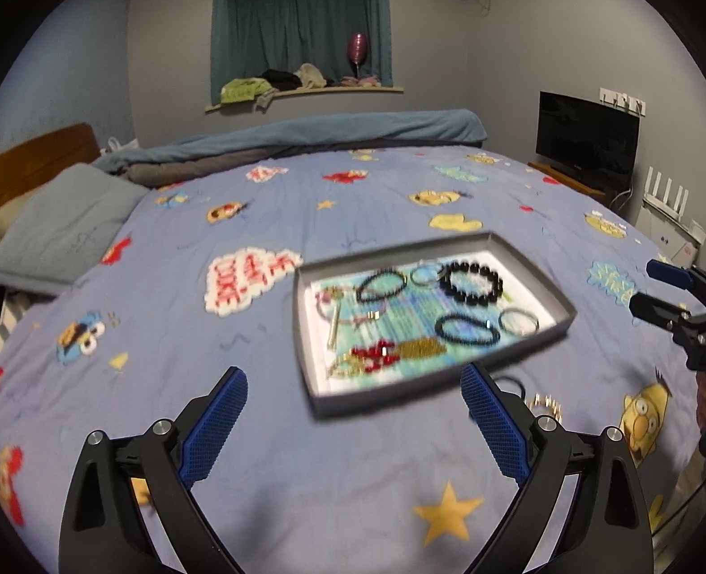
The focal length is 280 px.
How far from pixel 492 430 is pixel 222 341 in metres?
0.285

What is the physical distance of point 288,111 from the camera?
1819 mm

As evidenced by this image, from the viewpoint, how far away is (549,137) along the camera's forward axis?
3.922 ft

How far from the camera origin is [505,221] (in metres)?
0.475

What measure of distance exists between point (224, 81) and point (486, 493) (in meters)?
2.549

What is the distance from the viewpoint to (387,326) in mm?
292

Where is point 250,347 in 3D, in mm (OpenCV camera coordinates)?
(-110, 65, 277)

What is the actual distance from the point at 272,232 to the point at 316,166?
0.477m

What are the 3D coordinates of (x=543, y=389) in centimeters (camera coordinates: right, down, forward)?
(17.9, 9.6, 20.2)

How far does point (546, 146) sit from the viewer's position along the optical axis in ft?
4.095

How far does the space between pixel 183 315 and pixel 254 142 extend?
89.0cm

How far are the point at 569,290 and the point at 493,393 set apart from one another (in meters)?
0.340

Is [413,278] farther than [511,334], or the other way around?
[413,278]

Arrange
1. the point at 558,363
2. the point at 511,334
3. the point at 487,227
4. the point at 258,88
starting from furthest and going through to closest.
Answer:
the point at 258,88 → the point at 487,227 → the point at 511,334 → the point at 558,363

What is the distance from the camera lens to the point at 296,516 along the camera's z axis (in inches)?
5.59

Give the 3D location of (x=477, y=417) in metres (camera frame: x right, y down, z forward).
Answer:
(0.048, 0.050, 0.090)

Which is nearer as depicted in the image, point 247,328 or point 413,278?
point 247,328

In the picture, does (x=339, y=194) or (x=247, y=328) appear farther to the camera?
(x=339, y=194)

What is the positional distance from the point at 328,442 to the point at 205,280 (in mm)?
303

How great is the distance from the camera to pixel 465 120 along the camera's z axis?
105.4 cm

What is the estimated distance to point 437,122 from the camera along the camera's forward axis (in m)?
1.055

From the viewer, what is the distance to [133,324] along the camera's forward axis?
29.9 centimetres

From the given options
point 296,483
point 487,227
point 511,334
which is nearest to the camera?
point 296,483
